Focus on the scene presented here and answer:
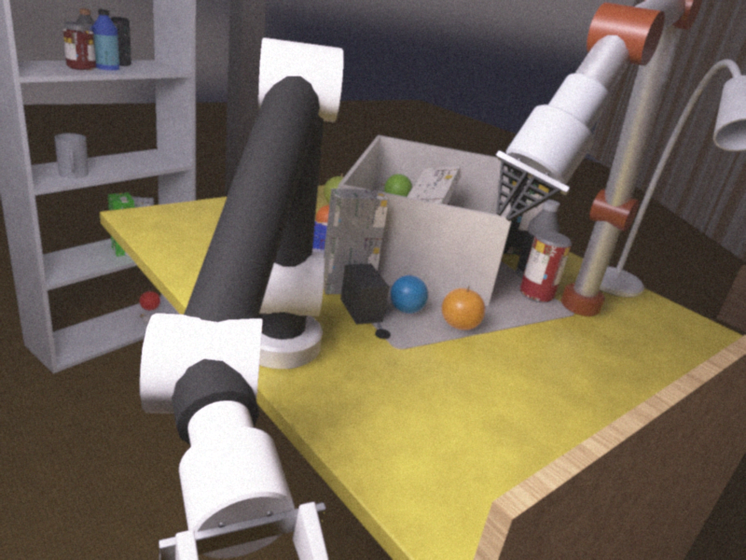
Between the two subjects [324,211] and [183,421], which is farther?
[324,211]

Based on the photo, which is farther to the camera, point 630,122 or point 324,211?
point 324,211

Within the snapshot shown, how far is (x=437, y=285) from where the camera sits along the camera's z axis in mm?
1064

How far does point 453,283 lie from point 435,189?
22.8cm

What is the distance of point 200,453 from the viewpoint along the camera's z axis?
0.438 meters

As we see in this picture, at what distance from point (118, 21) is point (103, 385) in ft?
3.661

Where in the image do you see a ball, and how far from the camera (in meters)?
(408,294), 0.961 meters

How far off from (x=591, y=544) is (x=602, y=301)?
51.9 cm

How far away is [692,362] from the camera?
994 mm

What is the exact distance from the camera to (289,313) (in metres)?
0.804

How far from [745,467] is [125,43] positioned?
2413mm

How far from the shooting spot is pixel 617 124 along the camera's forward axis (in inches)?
211.64

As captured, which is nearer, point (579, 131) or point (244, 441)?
point (244, 441)

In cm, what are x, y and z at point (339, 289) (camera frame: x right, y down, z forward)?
(-5.7, 1.7, 102.2)

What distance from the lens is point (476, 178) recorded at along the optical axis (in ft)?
4.476

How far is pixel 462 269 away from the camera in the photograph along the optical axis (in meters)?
1.042

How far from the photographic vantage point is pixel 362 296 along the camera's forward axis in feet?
3.025

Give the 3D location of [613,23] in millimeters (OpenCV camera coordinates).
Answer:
(256, -273, 627)
